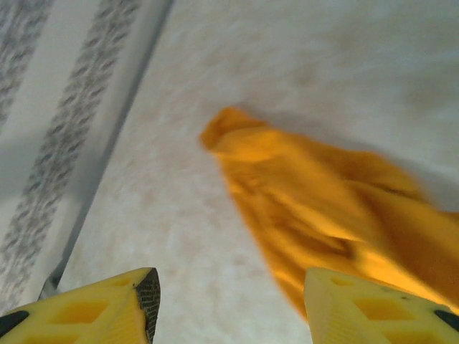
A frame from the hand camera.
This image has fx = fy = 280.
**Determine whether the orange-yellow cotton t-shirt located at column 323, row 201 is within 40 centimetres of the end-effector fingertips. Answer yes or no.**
yes

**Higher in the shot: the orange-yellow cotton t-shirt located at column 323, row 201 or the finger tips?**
the orange-yellow cotton t-shirt located at column 323, row 201

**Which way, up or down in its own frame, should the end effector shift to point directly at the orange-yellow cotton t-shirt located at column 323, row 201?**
down

